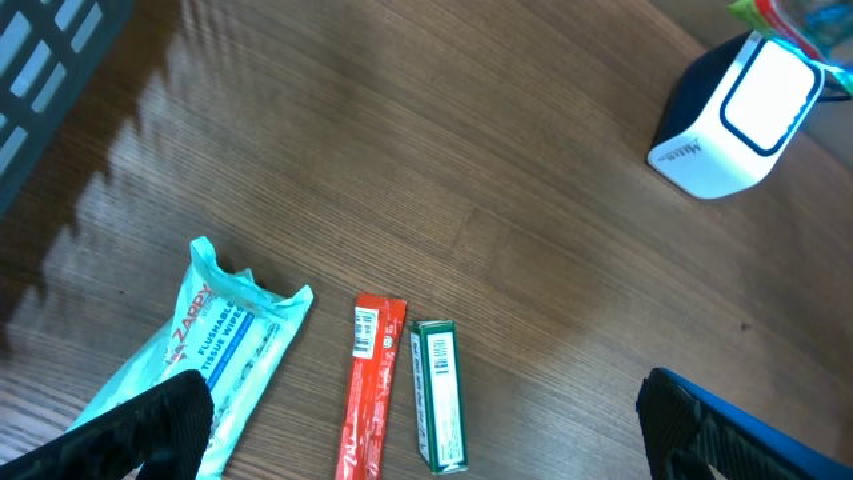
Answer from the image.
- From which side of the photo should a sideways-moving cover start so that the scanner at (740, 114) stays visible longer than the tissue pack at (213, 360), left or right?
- Left
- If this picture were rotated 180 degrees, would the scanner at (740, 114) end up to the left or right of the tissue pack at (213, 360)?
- Left
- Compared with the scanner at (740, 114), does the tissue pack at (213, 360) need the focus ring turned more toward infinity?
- No
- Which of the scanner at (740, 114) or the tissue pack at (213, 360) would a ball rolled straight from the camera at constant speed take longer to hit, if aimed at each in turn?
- The scanner
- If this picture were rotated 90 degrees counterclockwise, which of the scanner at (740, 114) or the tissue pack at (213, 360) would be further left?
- The scanner
